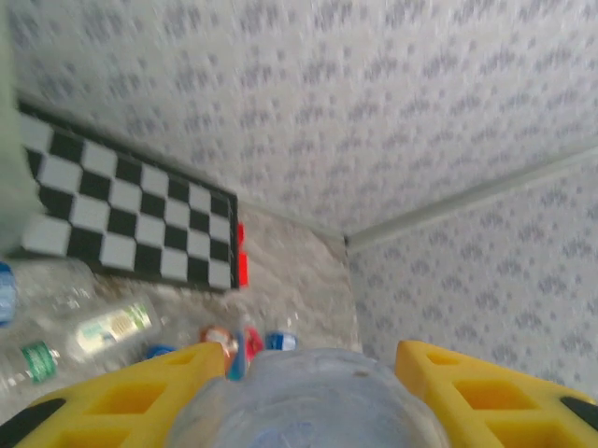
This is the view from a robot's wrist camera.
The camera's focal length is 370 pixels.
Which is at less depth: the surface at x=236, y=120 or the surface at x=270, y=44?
The surface at x=270, y=44

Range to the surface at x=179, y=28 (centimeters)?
42.1 centimeters

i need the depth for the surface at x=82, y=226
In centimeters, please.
43.3 centimeters

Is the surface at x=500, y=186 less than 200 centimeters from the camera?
Yep

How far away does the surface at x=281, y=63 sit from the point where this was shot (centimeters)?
48.2 centimeters

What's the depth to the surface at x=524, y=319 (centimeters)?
75.6 centimeters

